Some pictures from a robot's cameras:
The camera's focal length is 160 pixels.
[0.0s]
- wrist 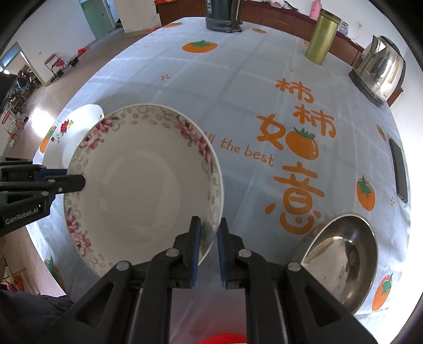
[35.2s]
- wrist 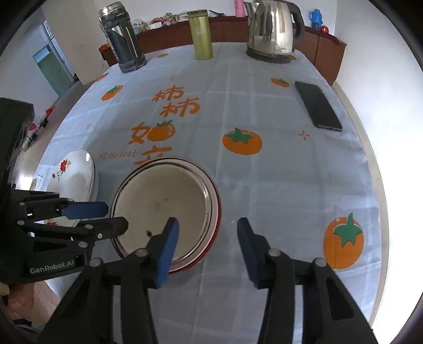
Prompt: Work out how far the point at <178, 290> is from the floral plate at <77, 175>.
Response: 29.1 cm

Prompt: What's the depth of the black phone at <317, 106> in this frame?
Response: 26.5 cm

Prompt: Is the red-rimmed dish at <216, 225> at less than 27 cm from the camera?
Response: yes

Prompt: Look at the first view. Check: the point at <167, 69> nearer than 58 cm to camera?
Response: yes

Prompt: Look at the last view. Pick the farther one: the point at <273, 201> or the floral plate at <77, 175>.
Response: the floral plate at <77, 175>

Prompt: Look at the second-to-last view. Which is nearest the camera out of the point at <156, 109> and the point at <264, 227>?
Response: the point at <156, 109>

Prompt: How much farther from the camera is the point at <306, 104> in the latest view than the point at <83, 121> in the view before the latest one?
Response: 4.3 cm

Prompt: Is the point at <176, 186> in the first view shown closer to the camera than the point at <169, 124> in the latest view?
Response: yes

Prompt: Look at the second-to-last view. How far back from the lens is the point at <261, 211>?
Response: 17.5 cm

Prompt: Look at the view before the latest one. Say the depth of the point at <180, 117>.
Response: 13.1 cm

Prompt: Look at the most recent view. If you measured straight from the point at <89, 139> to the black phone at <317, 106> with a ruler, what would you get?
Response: 55.0 cm

